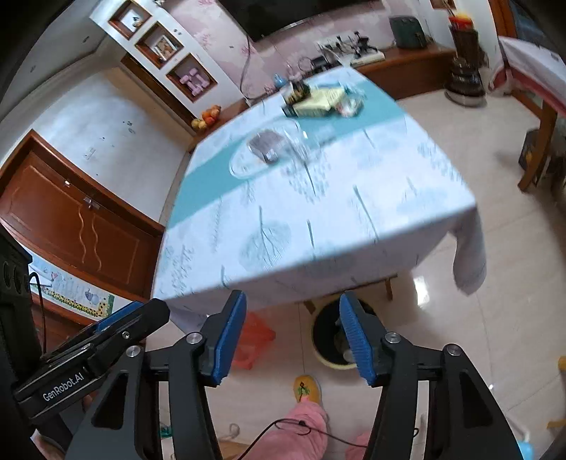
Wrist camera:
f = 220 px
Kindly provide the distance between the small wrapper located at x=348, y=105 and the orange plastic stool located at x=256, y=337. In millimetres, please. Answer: I'd say 975 mm.
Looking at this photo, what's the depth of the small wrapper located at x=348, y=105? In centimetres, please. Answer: The camera is 40.0 cm from the small wrapper located at x=348, y=105.
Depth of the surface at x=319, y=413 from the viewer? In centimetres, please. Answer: That's 66.4 cm.
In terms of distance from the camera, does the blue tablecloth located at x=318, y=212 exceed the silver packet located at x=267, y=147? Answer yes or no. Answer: no
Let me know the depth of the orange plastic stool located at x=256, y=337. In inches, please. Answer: I'd say 37.4 in.
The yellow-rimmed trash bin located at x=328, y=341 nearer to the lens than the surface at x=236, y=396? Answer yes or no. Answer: yes
